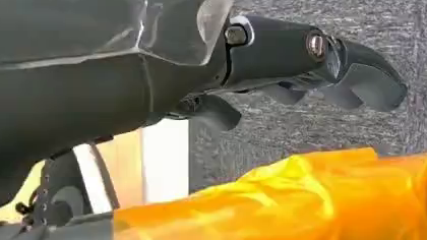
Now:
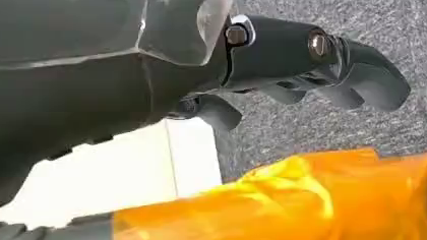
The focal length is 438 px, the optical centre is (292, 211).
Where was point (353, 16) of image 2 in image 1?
out of view
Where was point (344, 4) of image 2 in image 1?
out of view
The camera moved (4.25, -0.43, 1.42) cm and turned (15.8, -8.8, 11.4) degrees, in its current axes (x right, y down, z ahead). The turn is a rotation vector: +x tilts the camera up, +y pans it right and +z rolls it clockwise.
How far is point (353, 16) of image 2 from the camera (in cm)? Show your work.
Match in image 1: out of view, so can't triangulate
Depth by eye: about 68.0 cm
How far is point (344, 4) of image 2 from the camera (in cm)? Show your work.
Match in image 1: out of view, so can't triangulate
Depth by eye: about 69.0 cm
